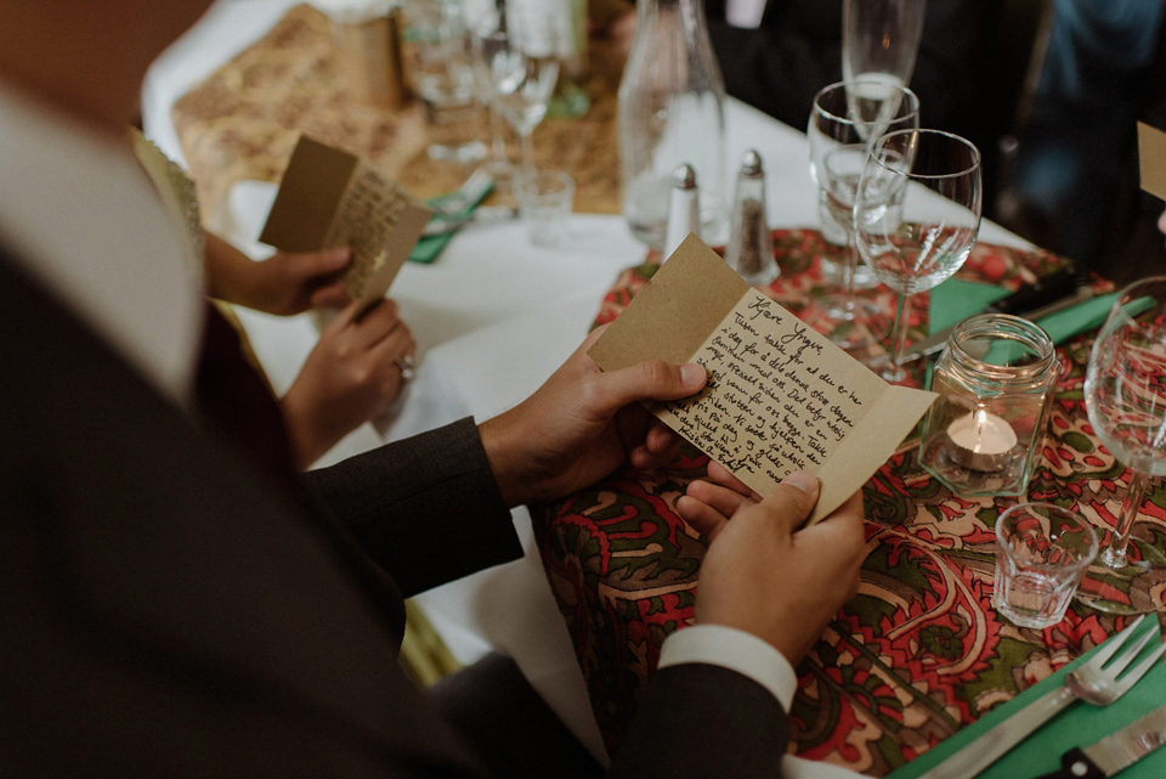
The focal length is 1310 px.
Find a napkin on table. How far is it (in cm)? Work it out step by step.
Position in the image: (984, 295)
Opposite edges: (933, 300), (1103, 317)
Size in pixels = √((1103 - 933)² + (317 - 300)²) = 171 px
Actual size ≈ 12.9 cm
Depth = focal length × actual size / size in pixels = 1310 × 12.9 / 171 = 98.8 cm
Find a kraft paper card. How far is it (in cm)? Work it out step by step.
Position in the image: (760, 380)
Opposite edges: (634, 298), (882, 463)
Size in pixels = √((882 - 634)² + (463 - 298)²) = 298 px
Actual size ≈ 18.0 cm
Depth = focal length × actual size / size in pixels = 1310 × 18.0 / 298 = 79.1 cm
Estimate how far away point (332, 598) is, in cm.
59.1
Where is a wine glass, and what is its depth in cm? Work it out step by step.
Position in the image: (839, 185)
Opposite edges: (839, 345), (856, 83)
Size in pixels = √((856 - 839)² + (345 - 83)²) = 263 px
Actual size ≈ 19.9 cm
Depth = focal length × actual size / size in pixels = 1310 × 19.9 / 263 = 99.1 cm
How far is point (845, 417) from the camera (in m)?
0.769
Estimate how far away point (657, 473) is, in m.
0.868
